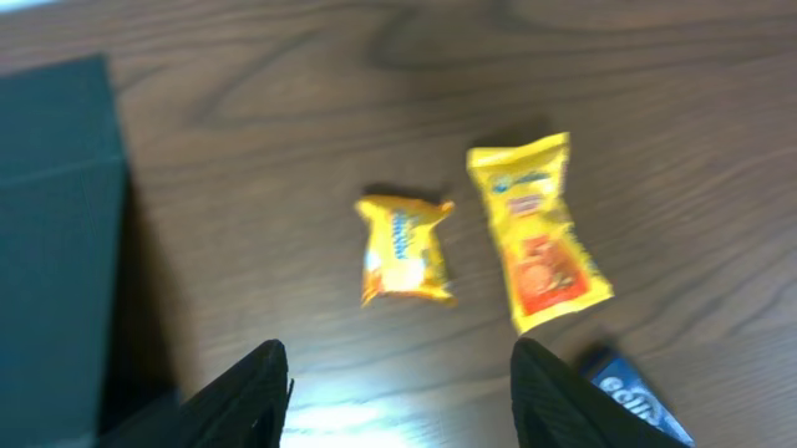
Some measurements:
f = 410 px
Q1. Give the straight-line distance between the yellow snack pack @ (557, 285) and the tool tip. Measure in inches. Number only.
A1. 8

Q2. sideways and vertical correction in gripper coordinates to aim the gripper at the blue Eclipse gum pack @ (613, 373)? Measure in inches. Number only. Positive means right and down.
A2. (6, 5)

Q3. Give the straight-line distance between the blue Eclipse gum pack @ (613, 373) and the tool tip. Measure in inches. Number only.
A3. 9

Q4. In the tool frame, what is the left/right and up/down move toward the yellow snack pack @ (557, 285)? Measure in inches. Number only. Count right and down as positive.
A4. (4, 3)

